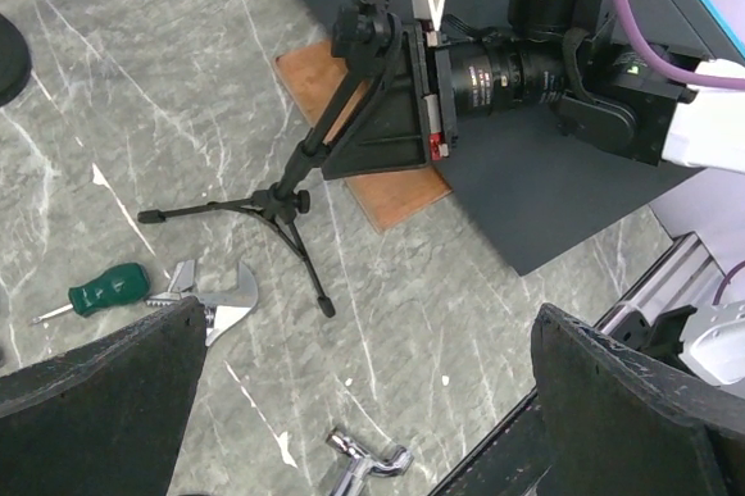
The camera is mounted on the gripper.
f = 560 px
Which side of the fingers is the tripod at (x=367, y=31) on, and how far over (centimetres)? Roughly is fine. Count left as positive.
+1
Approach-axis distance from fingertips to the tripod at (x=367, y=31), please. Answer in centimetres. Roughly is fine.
21
